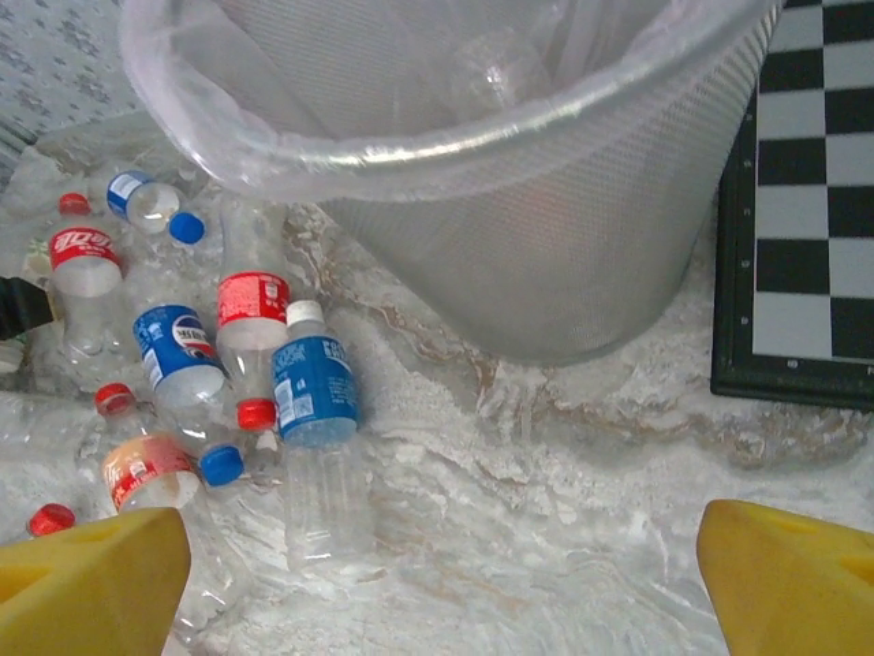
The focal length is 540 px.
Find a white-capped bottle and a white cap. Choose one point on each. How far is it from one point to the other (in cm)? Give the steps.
White-capped bottle: pixel (329, 520), depth ~ 40.6 cm
White cap: pixel (302, 310), depth ~ 44.3 cm
Gap in the image plane ~ 16.3 cm
Depth gap = 44.3 - 40.6 = 3.7 cm
Total distance = sqrt(gap in the image plane**2 + depth gap**2) = sqrt(16.3**2 + 3.7**2) = 16.7 cm
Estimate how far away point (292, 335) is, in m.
0.434
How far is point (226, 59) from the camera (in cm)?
24.0
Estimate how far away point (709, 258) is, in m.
0.395
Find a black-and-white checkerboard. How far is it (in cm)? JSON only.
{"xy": [794, 340], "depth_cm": 31.9}
